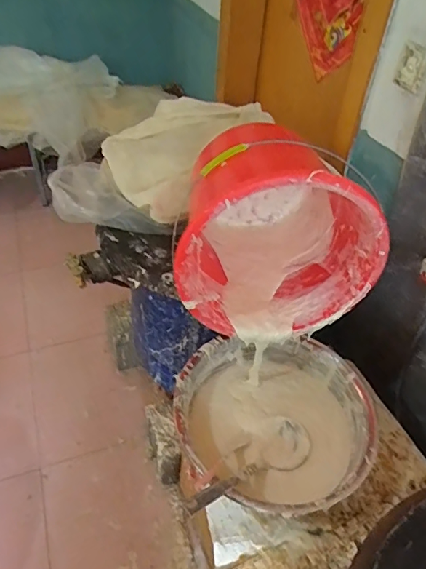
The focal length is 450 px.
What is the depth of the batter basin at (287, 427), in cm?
91.6
